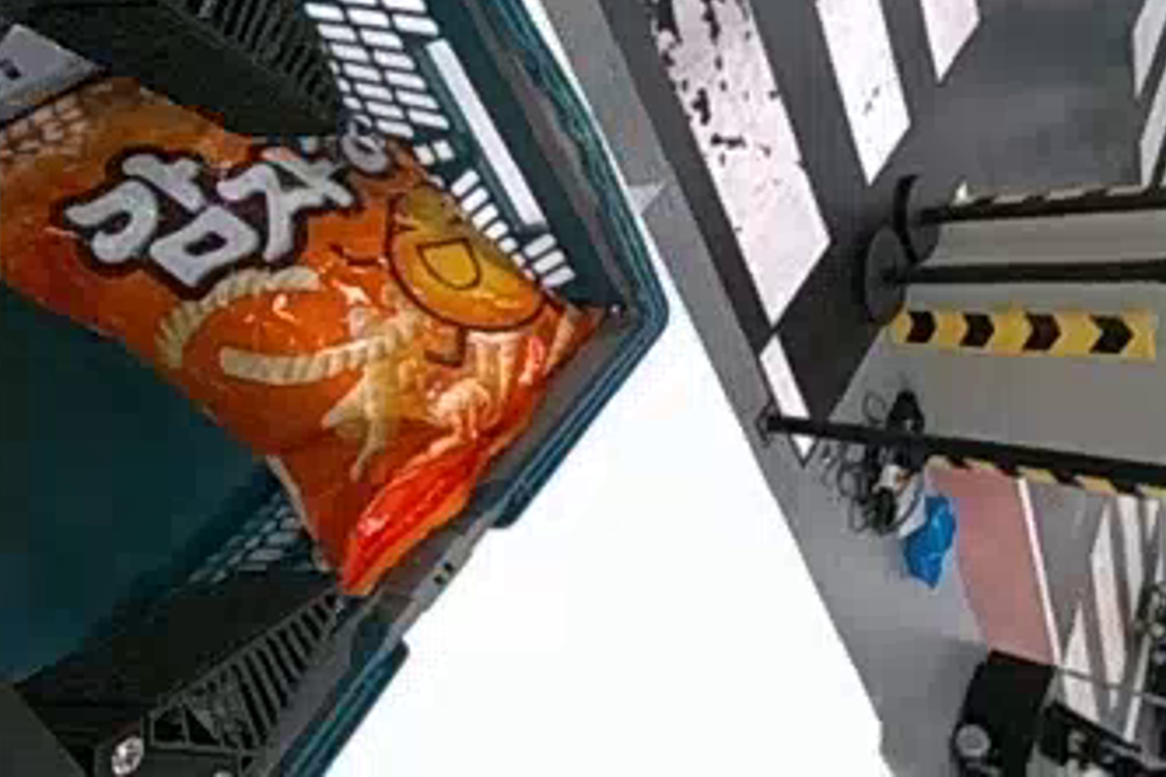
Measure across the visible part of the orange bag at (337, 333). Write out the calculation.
Actual span ≈ 19.4 cm
Edge pixels: (73, 96), (484, 465)
Span in the image = √((484 - 73)² + (465 - 96)²) = 552 px
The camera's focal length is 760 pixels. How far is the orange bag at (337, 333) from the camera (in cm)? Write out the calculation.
Distance from the camera = focal length · actual span / span in the image = 760 · 19.4 / 552 = 26.7 cm
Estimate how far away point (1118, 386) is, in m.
2.330
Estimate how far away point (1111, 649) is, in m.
6.579
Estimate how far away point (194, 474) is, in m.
0.318
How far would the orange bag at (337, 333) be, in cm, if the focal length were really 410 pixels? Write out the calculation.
Distance from the camera = focal length · actual span / span in the image = 410 · 19.4 / 552 = 14.4 cm
